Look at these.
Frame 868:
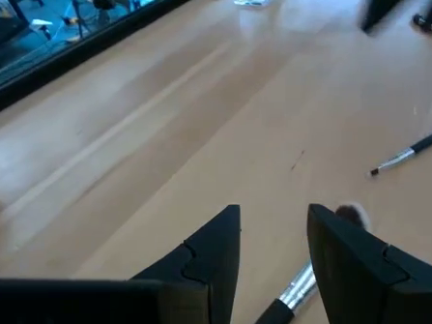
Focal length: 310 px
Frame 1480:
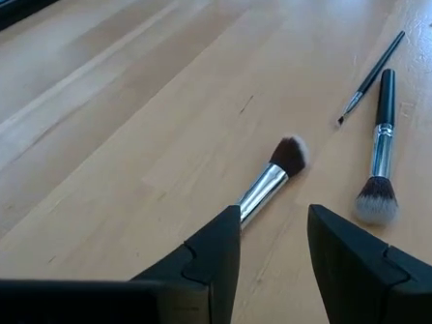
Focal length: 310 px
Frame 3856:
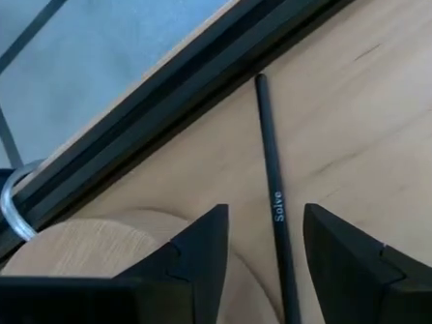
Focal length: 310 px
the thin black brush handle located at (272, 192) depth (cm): 13.4
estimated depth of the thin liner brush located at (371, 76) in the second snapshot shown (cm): 24.0
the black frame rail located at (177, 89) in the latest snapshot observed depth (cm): 14.3
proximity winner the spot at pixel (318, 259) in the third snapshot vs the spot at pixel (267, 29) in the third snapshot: spot at pixel (318, 259) in the third snapshot
